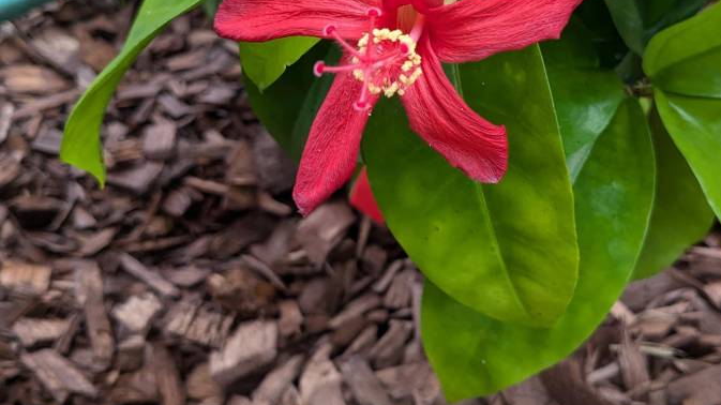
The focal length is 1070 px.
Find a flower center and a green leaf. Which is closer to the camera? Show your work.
Flower center: pixel (377, 63), depth: about 25.9 cm
Green leaf: pixel (485, 218), depth: about 29.0 cm
Comparison: 25.9 < 29.0
Closer to the camera: flower center
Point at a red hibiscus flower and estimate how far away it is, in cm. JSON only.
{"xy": [402, 44], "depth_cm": 26.2}
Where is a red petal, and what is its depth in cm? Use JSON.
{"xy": [504, 20], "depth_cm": 24.8}
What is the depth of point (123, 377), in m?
0.43
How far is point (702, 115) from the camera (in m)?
0.32
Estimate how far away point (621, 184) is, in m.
0.31
